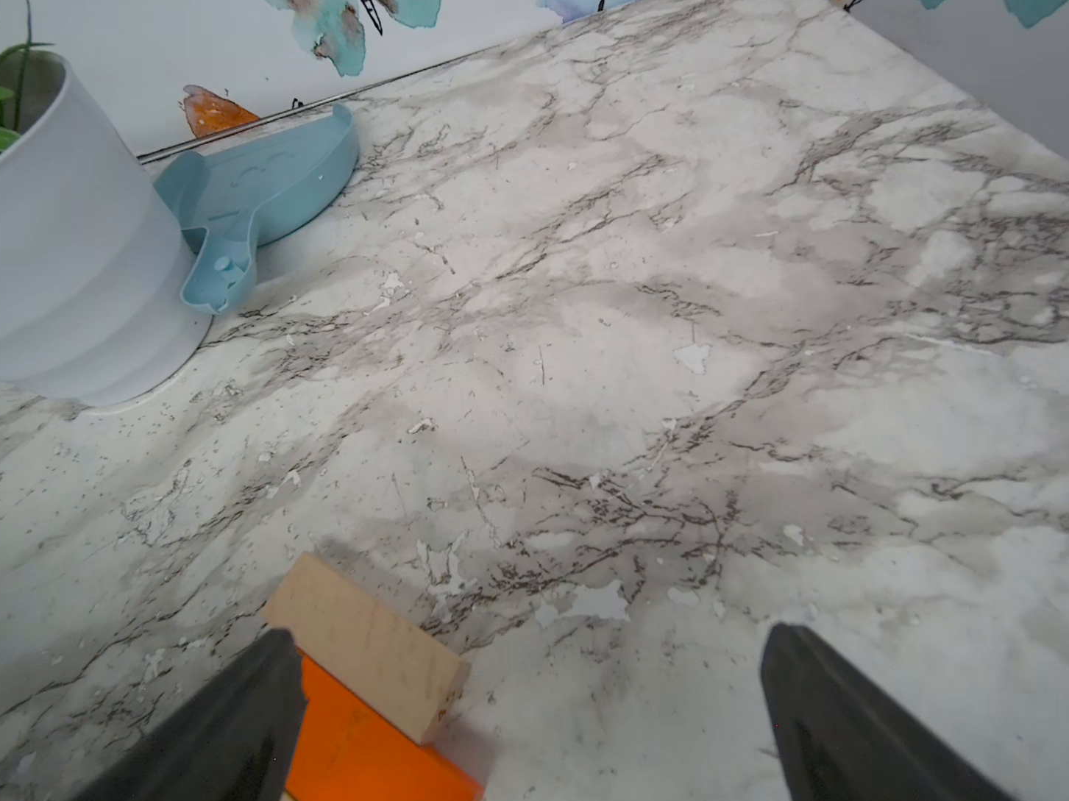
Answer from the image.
What's the end-to-end length of the plain wood block seen at (x=368, y=646)?
[A] 7.6 centimeters [B] 15.2 centimeters [C] 3.8 centimeters [D] 1.9 centimeters
[A] 7.6 centimeters
Between the orange block seen at (x=364, y=775) and the plain wood block seen at (x=368, y=646), what's the distance?
[A] 3.3 centimeters [B] 2.1 centimeters
[A] 3.3 centimeters
